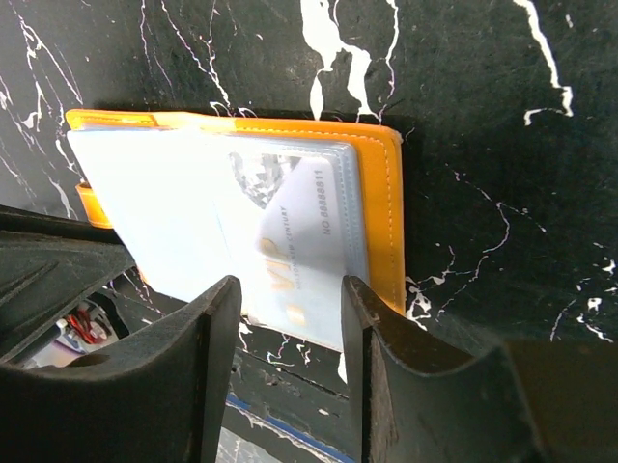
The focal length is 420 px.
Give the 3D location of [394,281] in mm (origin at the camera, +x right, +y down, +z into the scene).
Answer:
(29, 17, 141)

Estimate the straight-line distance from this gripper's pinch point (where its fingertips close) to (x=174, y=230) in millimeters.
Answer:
64

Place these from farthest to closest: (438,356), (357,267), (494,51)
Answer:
1. (357,267)
2. (494,51)
3. (438,356)

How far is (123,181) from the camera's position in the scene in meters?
0.178

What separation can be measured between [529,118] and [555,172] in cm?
1.5

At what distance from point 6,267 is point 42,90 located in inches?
3.48

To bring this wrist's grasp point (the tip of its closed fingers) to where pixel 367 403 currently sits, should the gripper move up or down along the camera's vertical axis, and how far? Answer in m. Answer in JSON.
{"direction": "down", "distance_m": 0.017}

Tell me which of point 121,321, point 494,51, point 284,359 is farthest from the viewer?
point 121,321

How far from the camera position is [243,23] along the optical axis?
126mm

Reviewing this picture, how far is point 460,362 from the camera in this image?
0.259 ft

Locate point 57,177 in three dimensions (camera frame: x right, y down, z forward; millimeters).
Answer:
(-150, -32, 248)

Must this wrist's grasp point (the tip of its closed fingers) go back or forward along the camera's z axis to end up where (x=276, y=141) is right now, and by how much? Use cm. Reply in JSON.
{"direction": "back", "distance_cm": 1.9}

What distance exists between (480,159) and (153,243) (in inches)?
5.85

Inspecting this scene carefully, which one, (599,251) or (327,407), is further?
(327,407)

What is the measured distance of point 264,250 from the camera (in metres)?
0.162

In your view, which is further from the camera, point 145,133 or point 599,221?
point 145,133

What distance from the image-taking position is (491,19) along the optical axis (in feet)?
0.306

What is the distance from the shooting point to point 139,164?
0.167 metres

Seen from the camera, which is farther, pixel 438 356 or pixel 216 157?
pixel 216 157

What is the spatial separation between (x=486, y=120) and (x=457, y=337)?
0.267ft

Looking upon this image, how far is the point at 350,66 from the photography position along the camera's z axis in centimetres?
11.6

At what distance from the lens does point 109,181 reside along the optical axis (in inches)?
7.19

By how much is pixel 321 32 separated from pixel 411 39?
2.6cm

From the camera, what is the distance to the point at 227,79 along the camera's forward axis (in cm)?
14.1

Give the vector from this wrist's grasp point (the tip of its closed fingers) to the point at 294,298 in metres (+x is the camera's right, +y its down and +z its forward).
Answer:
(0.002, 0.008, 0.021)

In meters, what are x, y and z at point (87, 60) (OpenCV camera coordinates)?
(-0.093, -0.072, 0.174)

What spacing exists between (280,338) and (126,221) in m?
0.095
